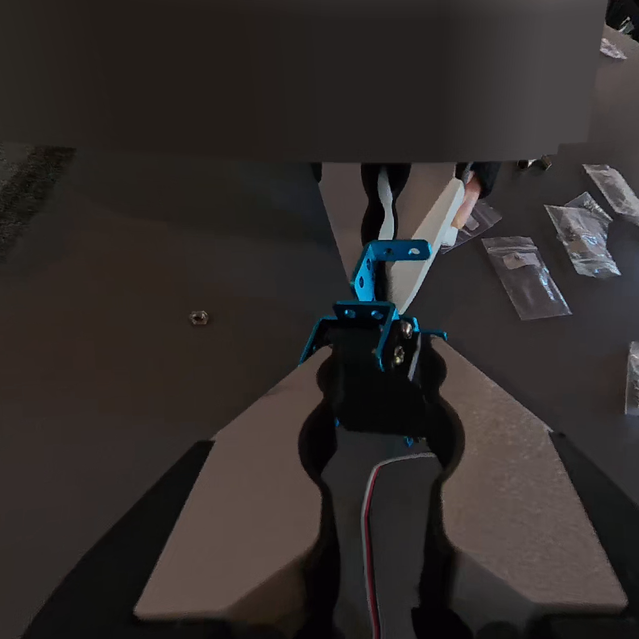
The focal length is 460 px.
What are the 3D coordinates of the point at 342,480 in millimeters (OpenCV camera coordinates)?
(10, 65, 175)

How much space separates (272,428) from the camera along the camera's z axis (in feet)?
0.319

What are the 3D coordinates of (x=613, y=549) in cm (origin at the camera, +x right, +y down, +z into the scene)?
(4.6, 3.6, 6.0)

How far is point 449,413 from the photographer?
0.096 metres

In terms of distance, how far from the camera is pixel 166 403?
18.0cm

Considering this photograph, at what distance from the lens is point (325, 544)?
69 mm

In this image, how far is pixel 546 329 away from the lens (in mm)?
255

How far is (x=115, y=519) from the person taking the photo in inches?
6.00

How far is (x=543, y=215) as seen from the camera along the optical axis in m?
0.321

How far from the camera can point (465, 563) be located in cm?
6.2

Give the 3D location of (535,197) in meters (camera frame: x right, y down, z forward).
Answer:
(0.161, -0.087, 0.331)

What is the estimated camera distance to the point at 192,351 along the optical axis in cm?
19.6
